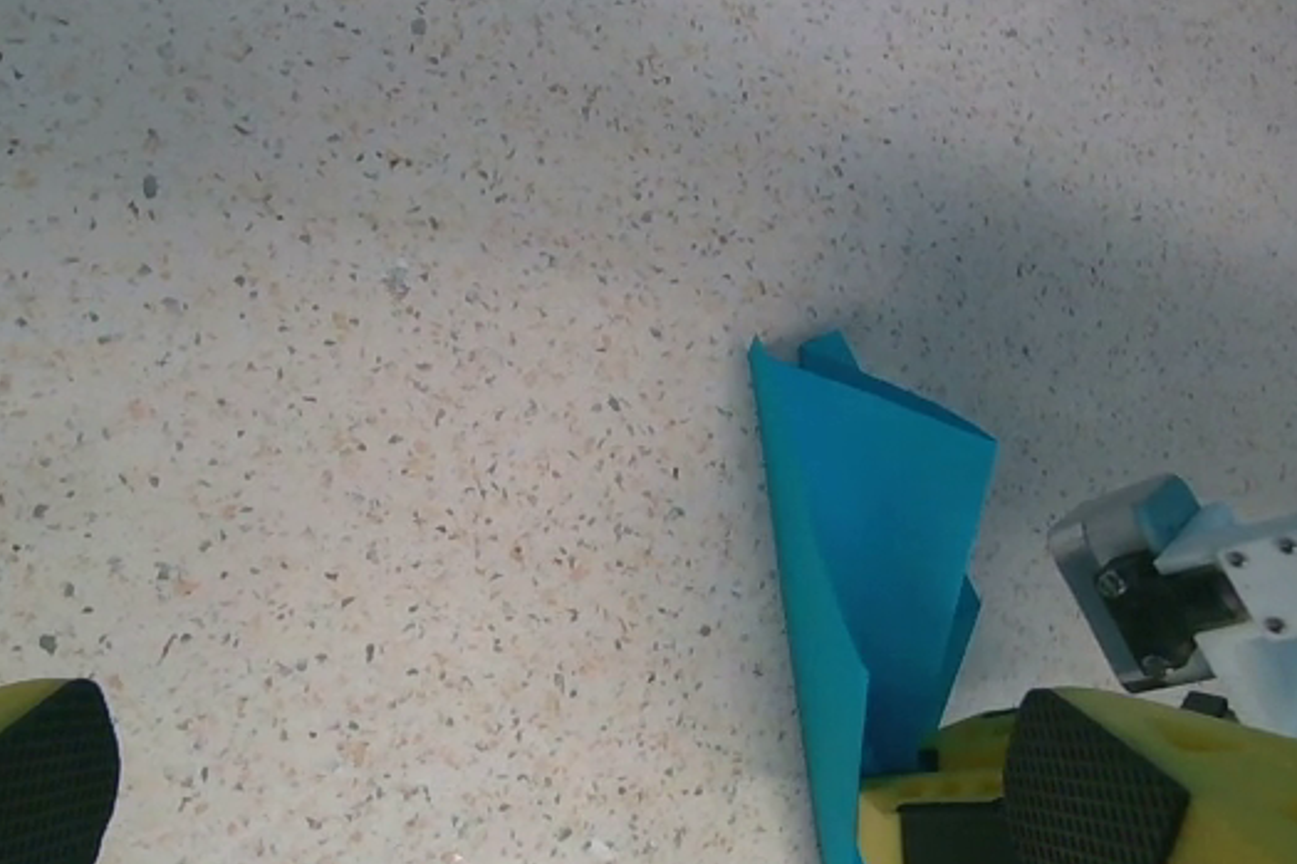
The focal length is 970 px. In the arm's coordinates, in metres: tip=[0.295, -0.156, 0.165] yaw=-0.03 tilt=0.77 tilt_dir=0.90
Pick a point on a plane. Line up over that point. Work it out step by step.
Plane: at (867, 533)
Spot straight below the gripper: (231, 592)
Gap right in the image ≈ 0.190 m
Gap up in the image ≈ 0.012 m
Image right, in the arm's axes = (cos(yaw), sin(yaw)) = (cos(-0.03), sin(-0.03)) = (1.000, -0.030)
Image up, in the arm's axes = (-sin(yaw), cos(yaw)) = (0.030, 1.000)
Move = gap right · image right + gap up · image up = 0.190 · (1.000, -0.030) + 0.012 · (0.030, 1.000) = (0.190, 0.006) m
Target = tip + move = (0.295, -0.156) + (0.190, 0.006) = (0.485, -0.150) m
Distance to move = √(0.190² + 0.006²) = 0.190 m
Lined up to begin with (within 0.02 m)? 0.190 ≥ 0.02, so no
